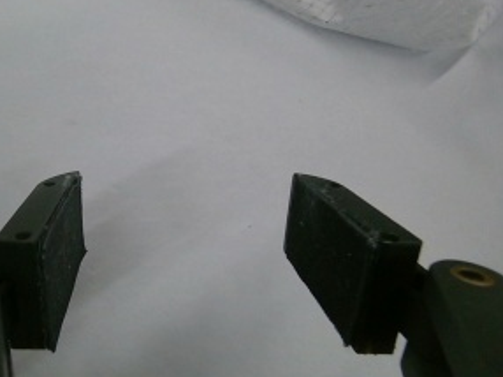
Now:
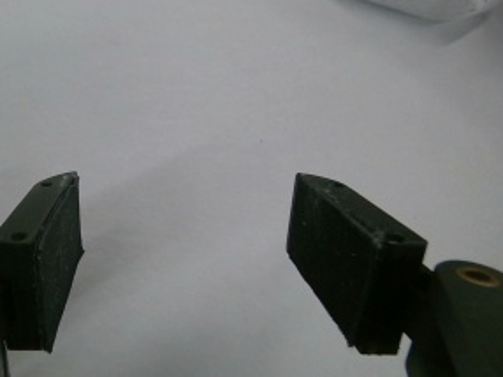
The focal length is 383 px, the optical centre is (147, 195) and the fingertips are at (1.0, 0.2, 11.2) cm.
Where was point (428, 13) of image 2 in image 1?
[418, 44]
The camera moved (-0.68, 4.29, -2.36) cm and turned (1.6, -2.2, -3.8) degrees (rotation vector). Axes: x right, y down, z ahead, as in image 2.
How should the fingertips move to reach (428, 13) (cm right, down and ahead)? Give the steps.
Match in image 1: (418, 44)
Lens distortion: small
Corrected for the turn = (418, 44) rotated by (-1.6, 2.2, 3.8) degrees = (447, 71)
Parallax in y = 71 - 13 = 58 px
Pixels from centre = 71 - 195 = -124 px
Depth = (focal length × move down - pixels from centre × move ahead) / parallax = (383 × 4.29 - (-124) × (-2.36)) / 58 = (1643.07 - 292.64) / 58 = 1350.43 / 58 = 23.3 cm
Right of the camera ≈ 17.3 cm
Down from the camera ≈ -11.2 cm
From the fingertips = (right, down, depth) - fingertips = (17.3, -11.2, 23.3) - (1.0, 0.2, 11.2) = (16.3, -11.4, 12.1) cm
Between the fingers? no
